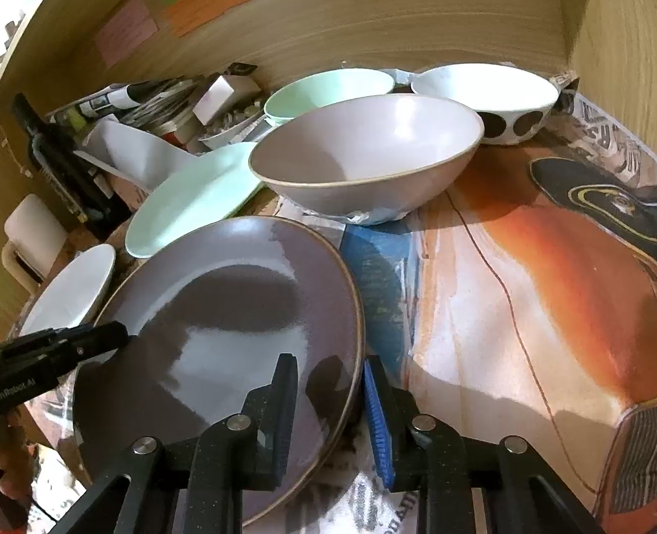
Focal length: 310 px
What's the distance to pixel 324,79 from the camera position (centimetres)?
About 34.6 centimetres.
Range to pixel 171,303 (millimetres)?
About 197 millimetres.
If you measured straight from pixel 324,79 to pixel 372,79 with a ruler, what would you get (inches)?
About 2.6 inches.
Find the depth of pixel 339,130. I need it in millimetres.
About 250 millimetres.
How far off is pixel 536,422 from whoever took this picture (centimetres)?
About 8.7 centimetres.
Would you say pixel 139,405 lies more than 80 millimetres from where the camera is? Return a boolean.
True
